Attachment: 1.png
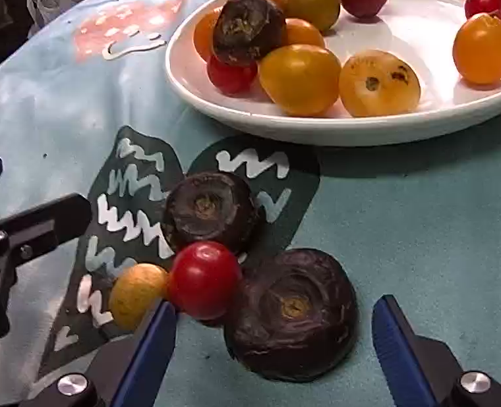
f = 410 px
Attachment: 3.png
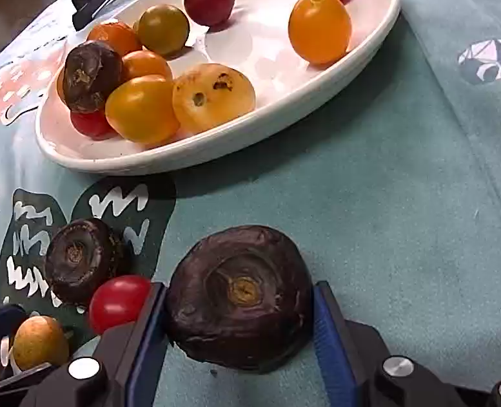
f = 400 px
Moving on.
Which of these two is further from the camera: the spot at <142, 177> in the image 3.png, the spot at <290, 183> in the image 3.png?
The spot at <142, 177> in the image 3.png
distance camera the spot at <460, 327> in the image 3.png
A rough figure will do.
11cm
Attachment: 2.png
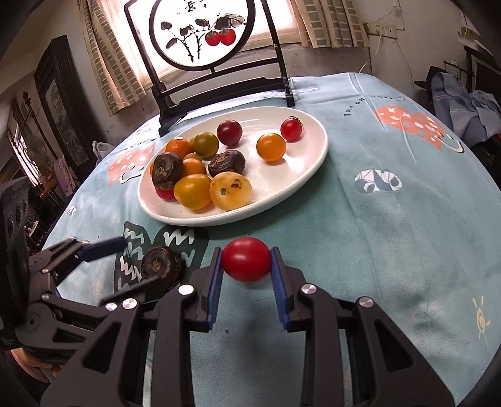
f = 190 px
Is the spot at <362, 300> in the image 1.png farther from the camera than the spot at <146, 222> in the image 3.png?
Nope
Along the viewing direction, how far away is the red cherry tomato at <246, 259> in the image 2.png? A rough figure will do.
11cm
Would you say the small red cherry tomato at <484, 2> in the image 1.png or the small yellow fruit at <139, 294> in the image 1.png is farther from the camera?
The small red cherry tomato
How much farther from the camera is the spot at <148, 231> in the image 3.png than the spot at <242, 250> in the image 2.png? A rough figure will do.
7cm
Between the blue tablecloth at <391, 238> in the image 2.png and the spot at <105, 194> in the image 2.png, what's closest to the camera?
The blue tablecloth at <391, 238> in the image 2.png
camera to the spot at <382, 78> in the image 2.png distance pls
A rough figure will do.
70cm
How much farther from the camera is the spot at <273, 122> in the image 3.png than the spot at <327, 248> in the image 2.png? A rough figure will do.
2cm
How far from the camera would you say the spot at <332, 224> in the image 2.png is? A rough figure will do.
15cm
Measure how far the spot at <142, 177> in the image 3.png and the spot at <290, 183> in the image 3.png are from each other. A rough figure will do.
9cm
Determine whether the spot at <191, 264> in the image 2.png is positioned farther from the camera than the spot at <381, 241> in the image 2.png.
Yep
